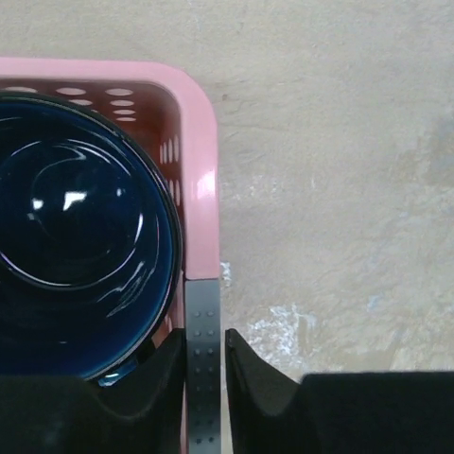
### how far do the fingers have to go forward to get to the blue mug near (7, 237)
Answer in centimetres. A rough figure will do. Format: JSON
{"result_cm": 5}

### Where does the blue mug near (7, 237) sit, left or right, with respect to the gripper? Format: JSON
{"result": "left"}

